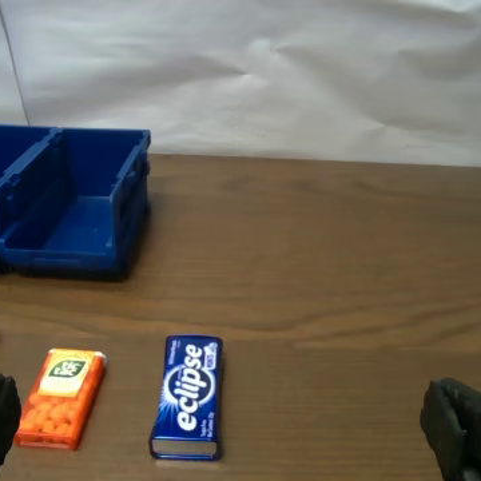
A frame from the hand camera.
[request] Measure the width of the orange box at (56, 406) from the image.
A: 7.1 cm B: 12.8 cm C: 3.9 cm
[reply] C
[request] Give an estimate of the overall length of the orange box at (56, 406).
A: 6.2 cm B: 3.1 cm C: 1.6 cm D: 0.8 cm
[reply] A
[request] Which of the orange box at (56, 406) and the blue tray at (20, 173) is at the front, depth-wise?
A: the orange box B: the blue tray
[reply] A
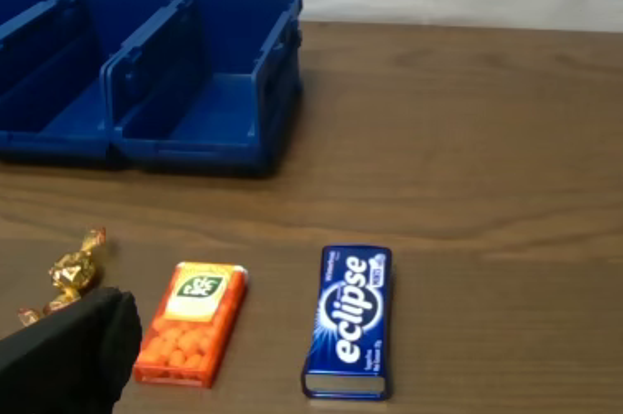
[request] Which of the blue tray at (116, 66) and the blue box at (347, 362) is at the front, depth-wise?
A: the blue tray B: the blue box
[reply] B
